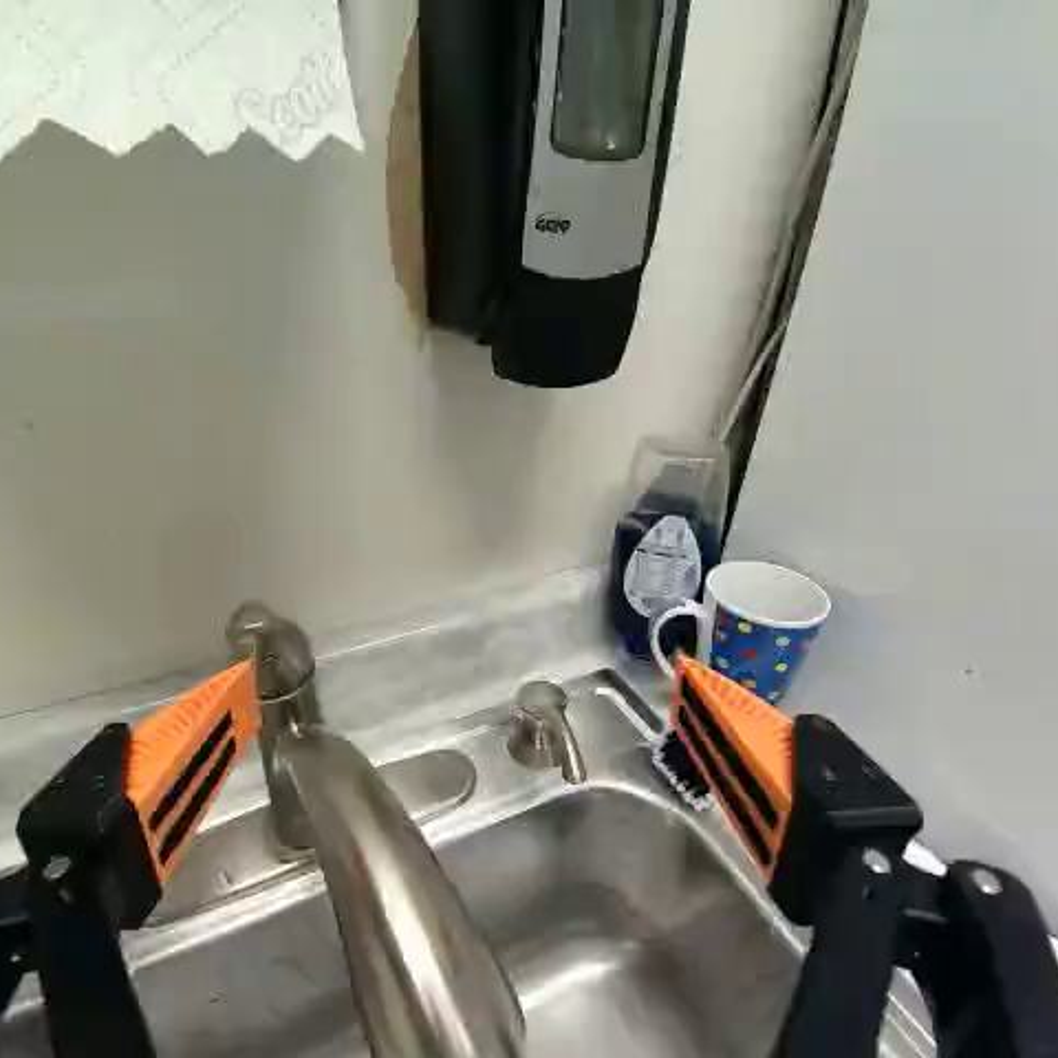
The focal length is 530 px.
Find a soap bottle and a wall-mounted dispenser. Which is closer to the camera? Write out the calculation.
Soap bottle: at (666, 549), depth ~ 45.4 cm
Wall-mounted dispenser: at (549, 98), depth ~ 24.1 cm
Comparison: 24.1 < 45.4
Closer to the camera: wall-mounted dispenser
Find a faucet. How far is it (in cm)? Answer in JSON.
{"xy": [435, 997], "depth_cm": 16.4}
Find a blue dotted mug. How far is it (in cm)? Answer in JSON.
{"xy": [763, 611], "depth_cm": 41.3}
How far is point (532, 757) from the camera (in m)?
0.450
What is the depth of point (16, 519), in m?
0.320
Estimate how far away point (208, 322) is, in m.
0.312
